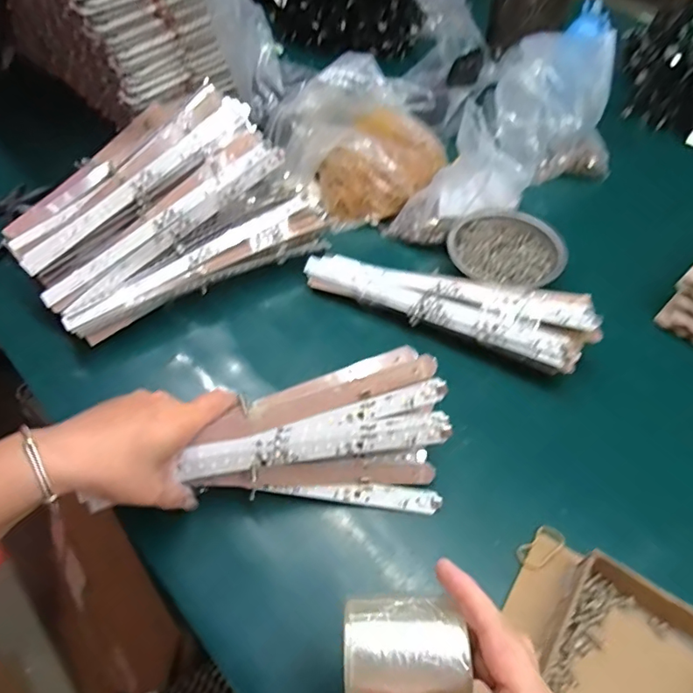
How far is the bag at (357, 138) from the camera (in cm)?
66.5
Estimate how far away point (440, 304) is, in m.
0.505
